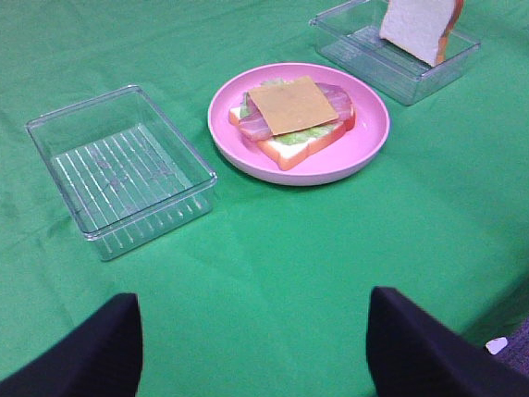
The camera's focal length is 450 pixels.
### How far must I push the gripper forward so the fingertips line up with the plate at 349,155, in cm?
40.6 cm.

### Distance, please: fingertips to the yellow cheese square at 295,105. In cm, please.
44.6 cm.

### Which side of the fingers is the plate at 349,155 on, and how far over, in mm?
Right by 118 mm.

